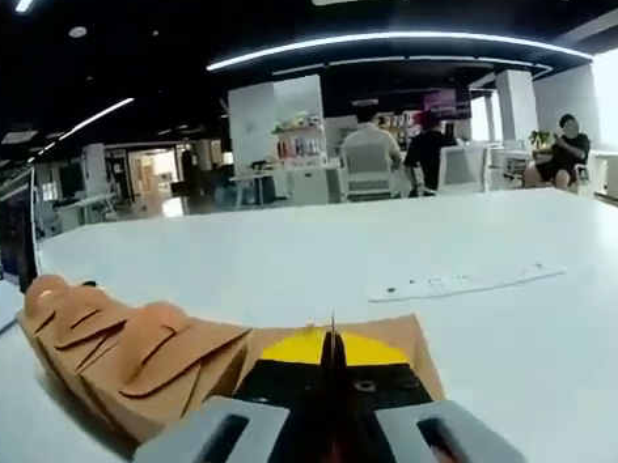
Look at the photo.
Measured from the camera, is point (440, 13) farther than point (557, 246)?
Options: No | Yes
Yes

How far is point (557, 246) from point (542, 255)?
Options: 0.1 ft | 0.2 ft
0.2 ft

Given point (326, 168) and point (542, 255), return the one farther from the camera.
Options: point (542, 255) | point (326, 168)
point (326, 168)

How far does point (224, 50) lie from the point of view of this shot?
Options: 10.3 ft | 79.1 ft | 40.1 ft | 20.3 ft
10.3 ft

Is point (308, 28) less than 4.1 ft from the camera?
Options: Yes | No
No

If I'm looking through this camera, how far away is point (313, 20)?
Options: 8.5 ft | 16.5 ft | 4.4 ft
8.5 ft

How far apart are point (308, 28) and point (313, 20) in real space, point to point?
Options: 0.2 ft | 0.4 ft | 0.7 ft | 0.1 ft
0.7 ft

